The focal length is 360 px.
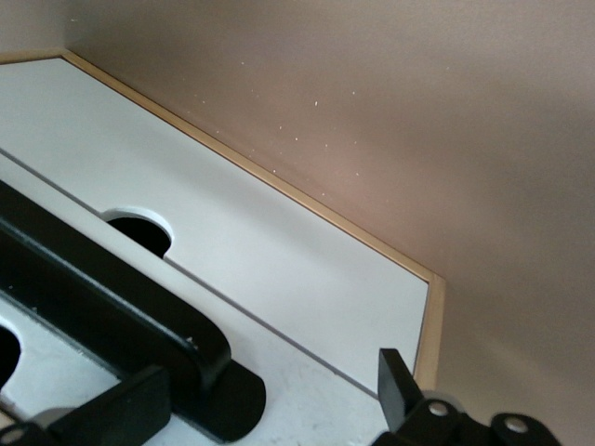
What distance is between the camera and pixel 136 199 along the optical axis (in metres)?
0.195

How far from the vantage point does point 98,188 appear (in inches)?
7.47

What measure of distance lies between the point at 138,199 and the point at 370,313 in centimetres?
14.2

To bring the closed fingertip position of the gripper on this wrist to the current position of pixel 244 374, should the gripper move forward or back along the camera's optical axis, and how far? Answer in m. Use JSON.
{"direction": "back", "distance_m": 0.023}

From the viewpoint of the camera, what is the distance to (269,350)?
160 millimetres

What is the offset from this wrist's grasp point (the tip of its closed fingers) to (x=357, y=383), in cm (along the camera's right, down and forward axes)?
(3.7, 1.4, 0.1)

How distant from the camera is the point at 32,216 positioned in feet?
0.460

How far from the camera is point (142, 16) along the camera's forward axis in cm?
23.8

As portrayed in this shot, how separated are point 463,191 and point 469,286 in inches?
2.77

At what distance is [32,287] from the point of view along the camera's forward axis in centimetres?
13.4

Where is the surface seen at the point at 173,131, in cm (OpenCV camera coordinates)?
(-8.9, -6.6, 25.3)

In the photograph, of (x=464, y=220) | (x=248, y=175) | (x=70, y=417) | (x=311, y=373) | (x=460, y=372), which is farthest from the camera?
(x=460, y=372)

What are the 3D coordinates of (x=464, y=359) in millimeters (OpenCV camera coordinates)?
(127, 104, 275)

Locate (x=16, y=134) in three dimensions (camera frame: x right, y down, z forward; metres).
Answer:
(-0.156, -0.050, 0.196)

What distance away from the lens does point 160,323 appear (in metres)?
0.125

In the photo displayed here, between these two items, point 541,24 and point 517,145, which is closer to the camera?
point 541,24

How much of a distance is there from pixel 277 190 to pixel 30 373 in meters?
0.167

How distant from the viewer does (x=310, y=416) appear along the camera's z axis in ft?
0.478

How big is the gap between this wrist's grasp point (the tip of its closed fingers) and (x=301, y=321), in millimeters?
22

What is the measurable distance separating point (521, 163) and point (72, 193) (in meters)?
0.235

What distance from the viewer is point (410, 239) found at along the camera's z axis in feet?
0.790

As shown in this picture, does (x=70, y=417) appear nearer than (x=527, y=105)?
Yes

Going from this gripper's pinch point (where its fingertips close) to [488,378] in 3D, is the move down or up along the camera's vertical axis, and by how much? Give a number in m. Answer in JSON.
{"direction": "down", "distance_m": 0.060}

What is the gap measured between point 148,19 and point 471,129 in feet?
0.708

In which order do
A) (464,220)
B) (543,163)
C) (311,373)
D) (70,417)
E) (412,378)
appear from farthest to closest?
1. (464,220)
2. (543,163)
3. (311,373)
4. (412,378)
5. (70,417)

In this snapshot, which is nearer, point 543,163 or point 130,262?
point 130,262

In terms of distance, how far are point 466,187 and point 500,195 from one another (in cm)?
1.9
